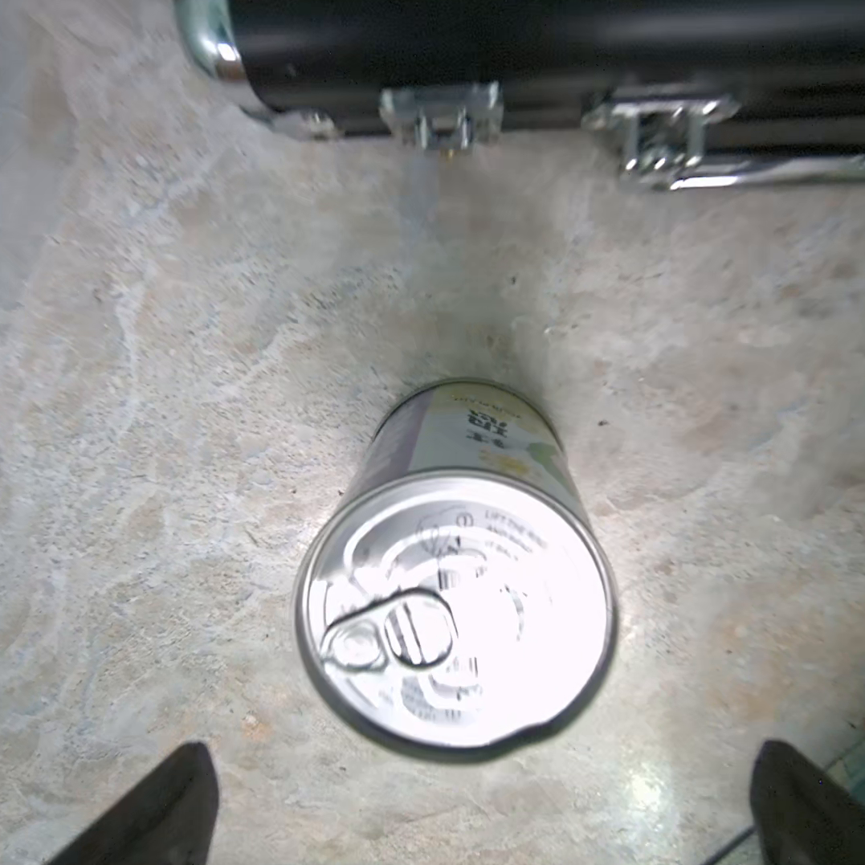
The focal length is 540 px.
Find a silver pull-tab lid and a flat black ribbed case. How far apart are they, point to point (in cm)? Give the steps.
Silver pull-tab lid: pixel (459, 583), depth ~ 12.2 cm
Flat black ribbed case: pixel (721, 37), depth ~ 10.6 cm
Offset in the image plane ~ 11.7 cm
Depth offset = 12.2 - 10.6 = 1.6 cm
Straight-line distance = sqrt(offset in the image plane**2 + depth offset**2) = sqrt(11.7**2 + 1.6**2) = 11.8 cm
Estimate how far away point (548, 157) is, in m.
0.166
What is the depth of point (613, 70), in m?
0.110
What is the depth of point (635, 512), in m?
0.204
